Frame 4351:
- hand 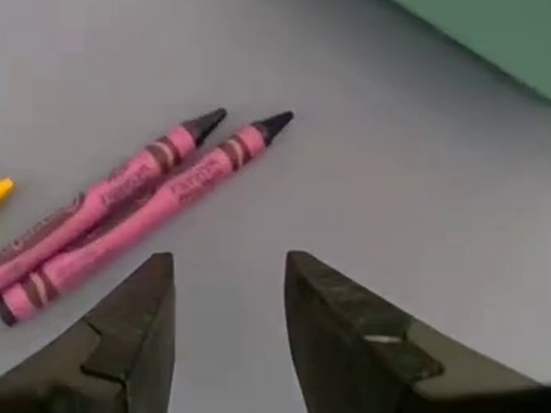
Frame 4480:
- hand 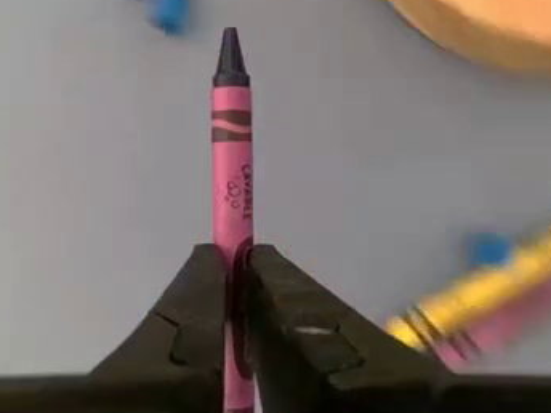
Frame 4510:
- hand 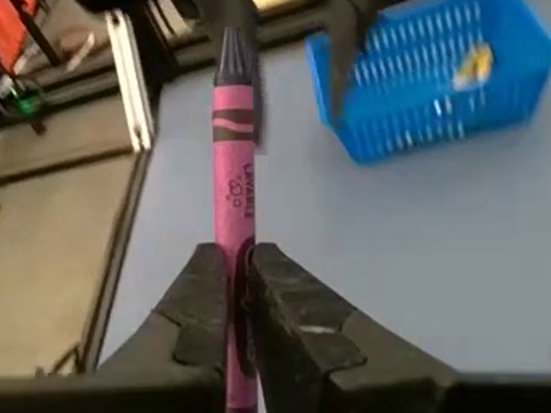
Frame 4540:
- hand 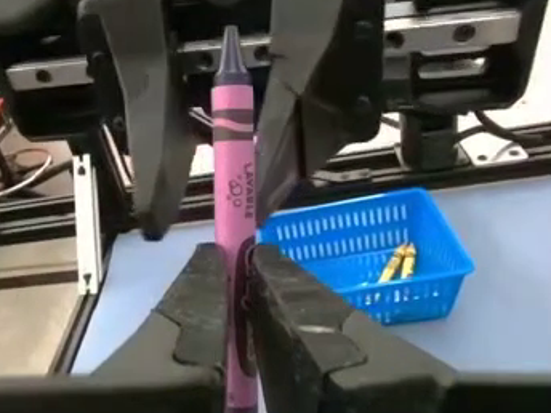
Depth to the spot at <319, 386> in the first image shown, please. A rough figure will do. 4 inches
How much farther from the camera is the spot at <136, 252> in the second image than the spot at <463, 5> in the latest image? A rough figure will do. 1 inch
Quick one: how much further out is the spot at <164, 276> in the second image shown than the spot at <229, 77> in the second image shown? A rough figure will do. 4 inches
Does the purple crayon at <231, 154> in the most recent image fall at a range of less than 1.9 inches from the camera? no
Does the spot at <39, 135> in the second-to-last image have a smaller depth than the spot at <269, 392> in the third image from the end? no
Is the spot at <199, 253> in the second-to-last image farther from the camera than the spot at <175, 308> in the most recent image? yes
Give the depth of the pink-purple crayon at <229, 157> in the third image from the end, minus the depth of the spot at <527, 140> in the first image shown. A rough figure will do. -3 inches
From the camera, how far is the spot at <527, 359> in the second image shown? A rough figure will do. 7 inches
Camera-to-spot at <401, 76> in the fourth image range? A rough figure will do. 7 inches
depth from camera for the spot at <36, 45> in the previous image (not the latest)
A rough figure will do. 93 inches
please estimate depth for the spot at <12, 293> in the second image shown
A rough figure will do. 8 inches
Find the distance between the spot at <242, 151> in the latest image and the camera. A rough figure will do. 4 inches
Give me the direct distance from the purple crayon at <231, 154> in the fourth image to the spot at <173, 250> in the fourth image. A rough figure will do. 19 inches
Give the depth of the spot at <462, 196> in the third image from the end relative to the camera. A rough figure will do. 7 inches
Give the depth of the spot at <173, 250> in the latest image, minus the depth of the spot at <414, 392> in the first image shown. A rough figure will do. 20 inches
